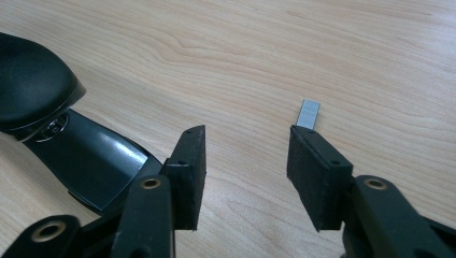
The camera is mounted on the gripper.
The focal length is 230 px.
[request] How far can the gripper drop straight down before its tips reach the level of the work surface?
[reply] 53 mm.
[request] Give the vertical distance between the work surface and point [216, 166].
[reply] 0 mm.
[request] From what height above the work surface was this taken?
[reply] 150 mm.
